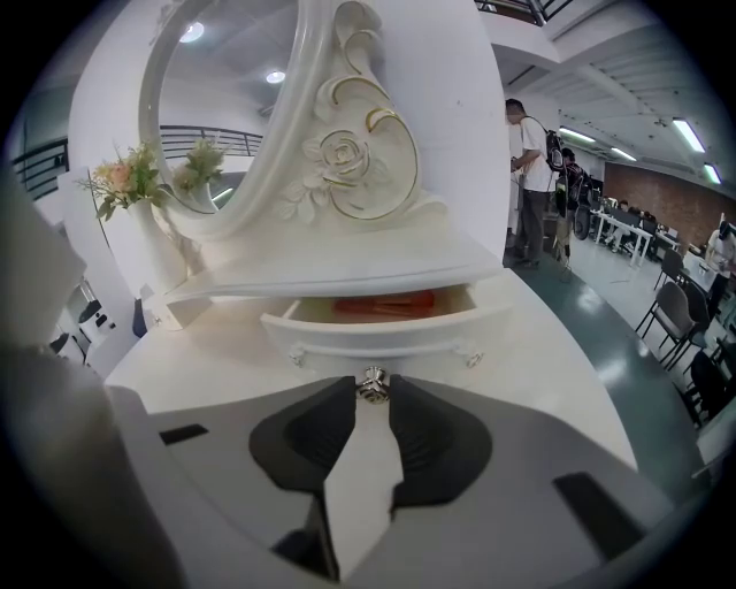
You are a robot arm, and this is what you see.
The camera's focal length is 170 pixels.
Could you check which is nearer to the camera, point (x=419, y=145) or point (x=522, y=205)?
point (x=419, y=145)
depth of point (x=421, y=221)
about 212 mm
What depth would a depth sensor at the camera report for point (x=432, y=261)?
about 121 mm
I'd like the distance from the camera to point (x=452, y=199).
about 215 mm
